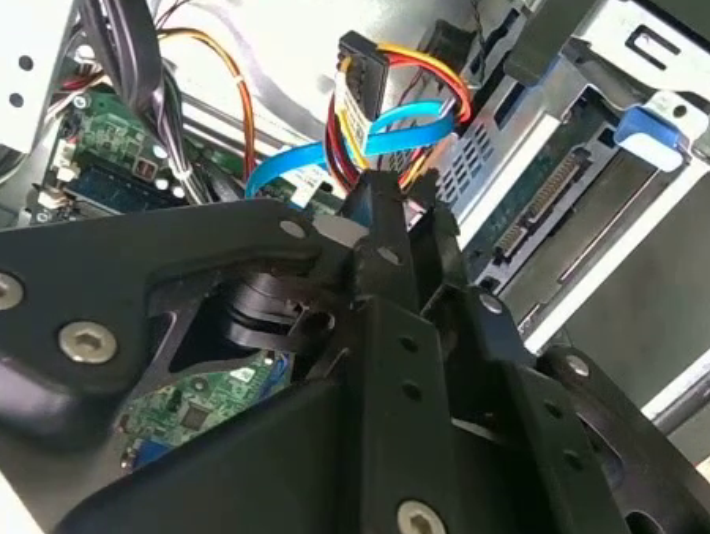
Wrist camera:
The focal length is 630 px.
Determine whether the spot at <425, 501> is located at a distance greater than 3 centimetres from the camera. yes
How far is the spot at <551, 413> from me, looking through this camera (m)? approx. 0.094 metres
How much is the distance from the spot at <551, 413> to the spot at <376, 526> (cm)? approx. 4.3 centimetres
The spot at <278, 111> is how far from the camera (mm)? approx. 314 millimetres
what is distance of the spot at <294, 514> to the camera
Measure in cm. approx. 6.6 centimetres
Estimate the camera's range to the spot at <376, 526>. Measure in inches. approx. 2.4 inches
